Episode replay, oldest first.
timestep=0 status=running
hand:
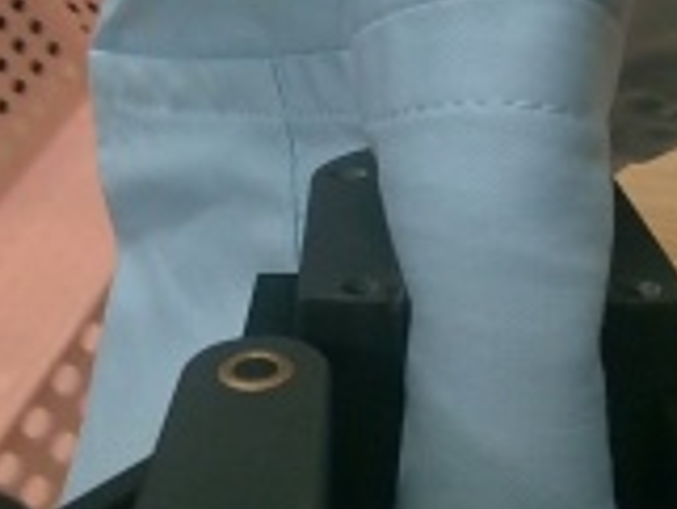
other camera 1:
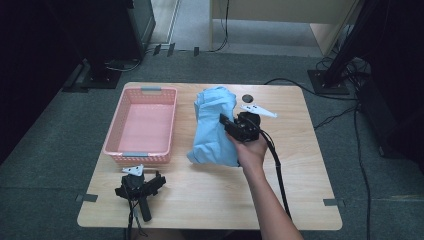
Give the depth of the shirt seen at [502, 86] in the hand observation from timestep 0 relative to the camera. 3.0 inches
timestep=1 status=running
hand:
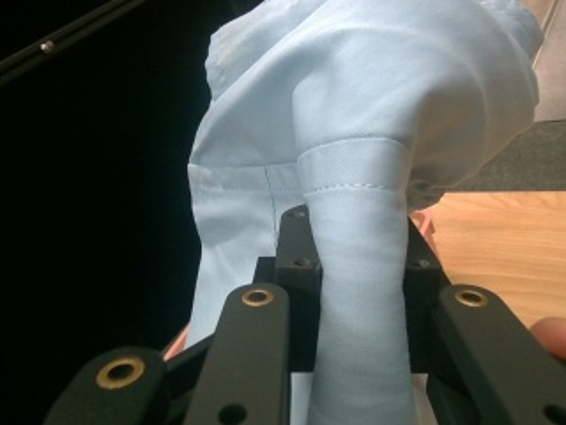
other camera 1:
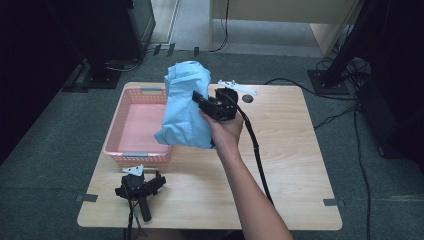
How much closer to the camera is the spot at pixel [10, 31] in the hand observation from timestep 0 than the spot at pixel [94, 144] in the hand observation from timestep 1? 15.5 inches
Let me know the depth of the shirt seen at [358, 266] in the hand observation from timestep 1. 2.9 inches
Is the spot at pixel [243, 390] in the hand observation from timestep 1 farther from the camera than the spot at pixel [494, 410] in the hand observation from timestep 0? no
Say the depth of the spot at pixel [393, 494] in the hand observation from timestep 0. 3.2 inches
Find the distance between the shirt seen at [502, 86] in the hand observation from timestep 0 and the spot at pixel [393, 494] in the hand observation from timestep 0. 1.4 inches
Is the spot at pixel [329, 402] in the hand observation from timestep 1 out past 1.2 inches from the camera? yes
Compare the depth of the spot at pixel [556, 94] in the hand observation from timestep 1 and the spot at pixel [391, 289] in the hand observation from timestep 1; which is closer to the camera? the spot at pixel [391, 289] in the hand observation from timestep 1
